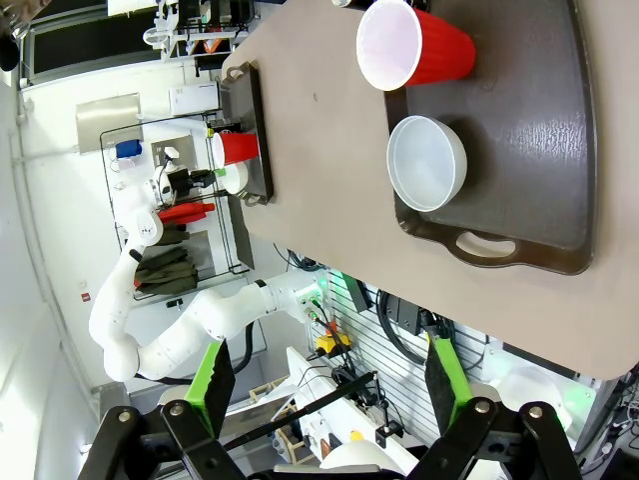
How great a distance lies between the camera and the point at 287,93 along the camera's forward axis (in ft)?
2.477

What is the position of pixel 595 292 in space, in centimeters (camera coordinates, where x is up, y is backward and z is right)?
(-4.6, -29.4, 28.3)

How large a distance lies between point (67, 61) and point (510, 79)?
4.570 metres

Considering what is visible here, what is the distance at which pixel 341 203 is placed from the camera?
0.678 meters

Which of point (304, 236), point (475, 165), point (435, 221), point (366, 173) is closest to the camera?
point (475, 165)

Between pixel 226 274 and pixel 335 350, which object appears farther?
pixel 226 274

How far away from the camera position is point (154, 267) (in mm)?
3919

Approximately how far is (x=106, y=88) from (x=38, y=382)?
10.697 ft

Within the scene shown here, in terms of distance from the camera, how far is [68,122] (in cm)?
323.4

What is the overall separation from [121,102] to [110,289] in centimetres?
355.0

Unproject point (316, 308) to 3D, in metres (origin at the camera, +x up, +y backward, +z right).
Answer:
(-0.193, -1.139, -0.014)

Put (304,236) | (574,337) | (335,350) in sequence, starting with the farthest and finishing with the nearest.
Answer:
(335,350) → (304,236) → (574,337)

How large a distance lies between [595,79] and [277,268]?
11.312ft

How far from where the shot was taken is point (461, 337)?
0.687m

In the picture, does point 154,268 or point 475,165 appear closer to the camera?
point 475,165

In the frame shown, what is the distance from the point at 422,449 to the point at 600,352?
0.742 meters

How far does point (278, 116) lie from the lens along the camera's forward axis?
81.7 cm

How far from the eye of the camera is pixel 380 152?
54.4cm

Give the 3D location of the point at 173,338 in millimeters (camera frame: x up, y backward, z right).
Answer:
(-264, -974, -429)

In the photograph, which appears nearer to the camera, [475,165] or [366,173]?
[475,165]

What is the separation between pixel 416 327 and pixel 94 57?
4.386 m

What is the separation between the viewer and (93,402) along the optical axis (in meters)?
3.838

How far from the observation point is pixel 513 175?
35.3cm
